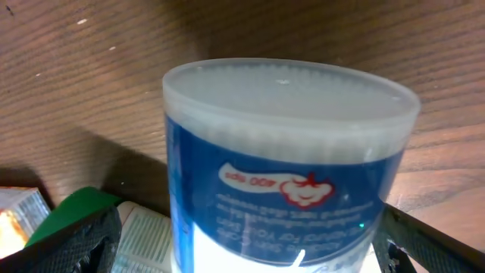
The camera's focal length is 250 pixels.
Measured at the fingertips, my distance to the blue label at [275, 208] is 29 millimetres.
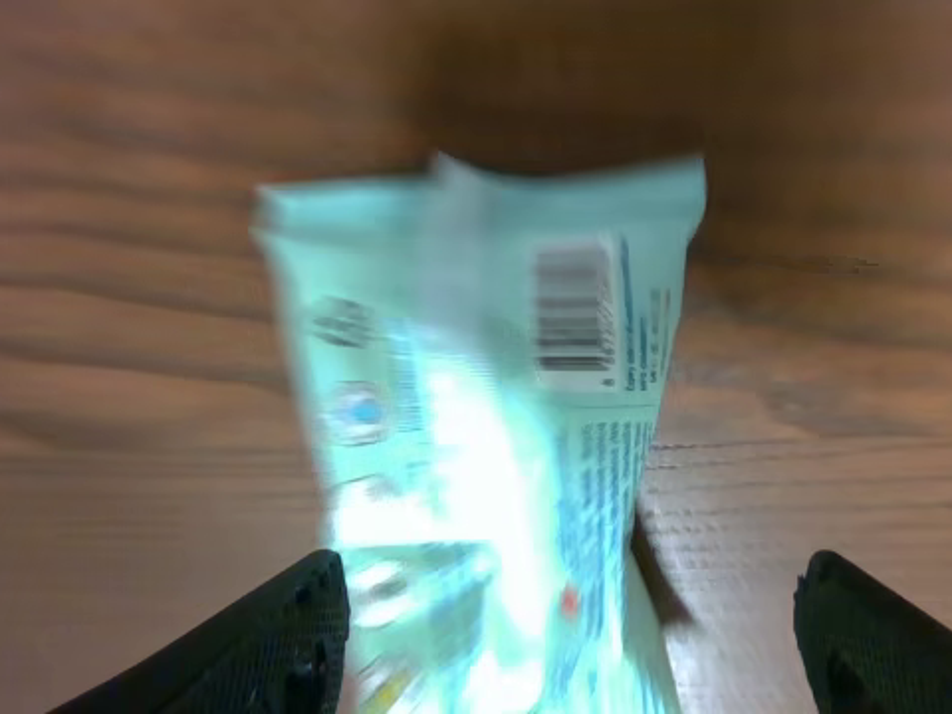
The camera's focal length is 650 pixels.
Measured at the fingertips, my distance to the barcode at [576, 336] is 46 millimetres.
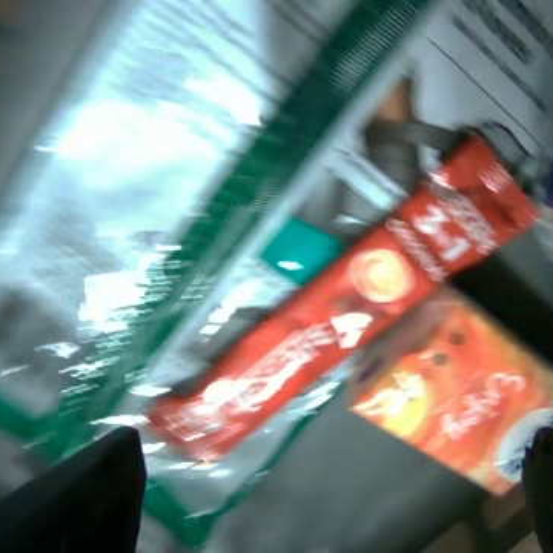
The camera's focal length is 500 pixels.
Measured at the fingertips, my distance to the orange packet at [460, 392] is 77 millimetres.
